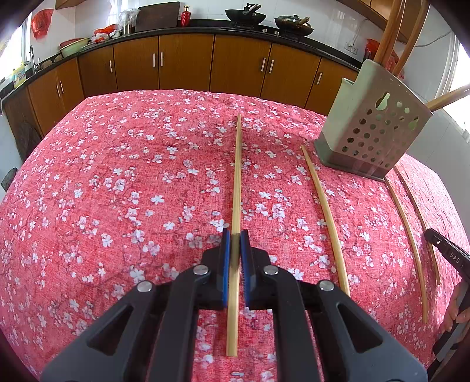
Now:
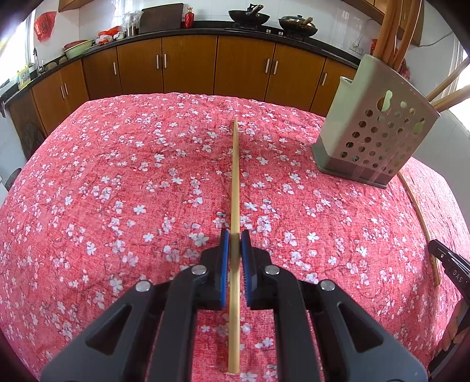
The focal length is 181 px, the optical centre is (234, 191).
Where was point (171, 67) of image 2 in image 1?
[167, 65]
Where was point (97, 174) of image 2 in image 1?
[108, 167]
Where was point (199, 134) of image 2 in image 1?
[209, 128]
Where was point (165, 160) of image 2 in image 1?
[178, 153]
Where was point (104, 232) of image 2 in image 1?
[120, 223]
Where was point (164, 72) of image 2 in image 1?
[161, 70]
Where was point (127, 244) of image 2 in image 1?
[146, 233]
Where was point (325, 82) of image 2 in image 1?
[320, 81]
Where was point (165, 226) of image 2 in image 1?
[185, 214]
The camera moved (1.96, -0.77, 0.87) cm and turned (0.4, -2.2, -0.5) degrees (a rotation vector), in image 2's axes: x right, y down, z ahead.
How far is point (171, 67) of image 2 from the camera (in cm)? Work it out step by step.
Same point in image 1: (167, 65)
Lens distortion: too large to triangulate
Estimated depth ≈ 96.9 cm
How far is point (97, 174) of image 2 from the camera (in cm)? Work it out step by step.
Same point in image 1: (108, 167)
Lens distortion: too large to triangulate
Estimated depth ≈ 14.8 cm
